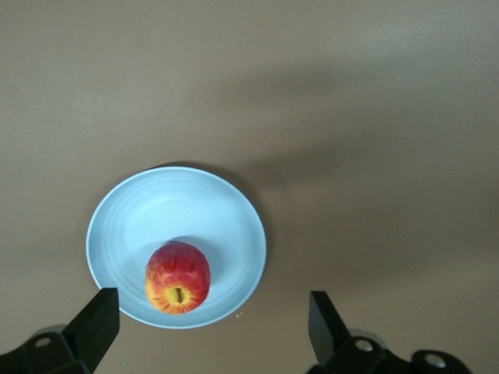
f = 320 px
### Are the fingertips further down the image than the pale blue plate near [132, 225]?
Yes.

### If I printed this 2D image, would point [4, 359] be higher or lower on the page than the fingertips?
In the 2D image, point [4, 359] appears lower than the fingertips.

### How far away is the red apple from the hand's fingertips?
roughly 16.7 centimetres

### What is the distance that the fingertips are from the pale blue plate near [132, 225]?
The gap is 23.0 centimetres.

